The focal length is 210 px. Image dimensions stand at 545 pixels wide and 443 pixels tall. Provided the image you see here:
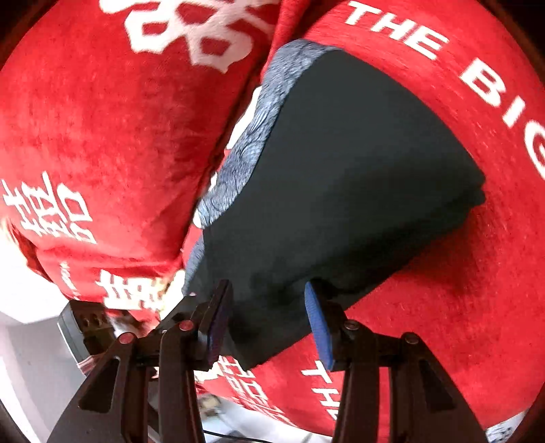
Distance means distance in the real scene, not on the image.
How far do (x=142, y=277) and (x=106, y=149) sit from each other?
1.703 feet

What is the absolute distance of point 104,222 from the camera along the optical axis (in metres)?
0.313

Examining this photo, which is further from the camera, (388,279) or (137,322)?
(137,322)

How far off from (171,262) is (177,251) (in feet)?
0.205

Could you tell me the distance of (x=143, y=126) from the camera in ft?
0.643

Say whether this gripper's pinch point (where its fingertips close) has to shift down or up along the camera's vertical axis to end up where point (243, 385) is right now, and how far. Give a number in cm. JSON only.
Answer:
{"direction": "down", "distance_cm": 30.1}

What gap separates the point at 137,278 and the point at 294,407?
0.608 metres

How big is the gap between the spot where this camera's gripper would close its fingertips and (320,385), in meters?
0.172

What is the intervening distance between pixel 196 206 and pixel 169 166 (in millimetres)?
159

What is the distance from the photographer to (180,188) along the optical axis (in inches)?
12.77

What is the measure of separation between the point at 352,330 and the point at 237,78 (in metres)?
0.263

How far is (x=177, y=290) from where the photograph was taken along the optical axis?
64.0cm

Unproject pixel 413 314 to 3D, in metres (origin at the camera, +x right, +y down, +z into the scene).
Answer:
(0.109, 0.060, 0.123)

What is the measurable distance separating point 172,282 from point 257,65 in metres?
0.696

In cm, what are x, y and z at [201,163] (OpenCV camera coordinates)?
(-10.4, -11.1, 30.7)

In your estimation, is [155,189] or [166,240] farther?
[166,240]

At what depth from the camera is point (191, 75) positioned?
167 millimetres

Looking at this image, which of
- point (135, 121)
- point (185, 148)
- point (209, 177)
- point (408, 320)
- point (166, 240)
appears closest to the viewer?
point (408, 320)

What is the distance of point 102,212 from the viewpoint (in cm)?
29.0

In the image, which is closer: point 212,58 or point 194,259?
point 212,58

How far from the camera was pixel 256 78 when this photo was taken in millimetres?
214

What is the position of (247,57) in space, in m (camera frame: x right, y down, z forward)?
(-0.023, -0.197, 0.173)

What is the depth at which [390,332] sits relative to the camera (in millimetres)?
136

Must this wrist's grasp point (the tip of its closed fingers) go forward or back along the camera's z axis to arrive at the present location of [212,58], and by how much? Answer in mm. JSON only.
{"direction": "forward", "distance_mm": 27}

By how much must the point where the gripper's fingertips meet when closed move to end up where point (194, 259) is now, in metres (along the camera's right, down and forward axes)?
(-0.137, 0.011, 0.244)

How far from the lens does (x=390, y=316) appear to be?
0.450 ft

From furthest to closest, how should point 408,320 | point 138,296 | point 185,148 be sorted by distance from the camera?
1. point 138,296
2. point 185,148
3. point 408,320
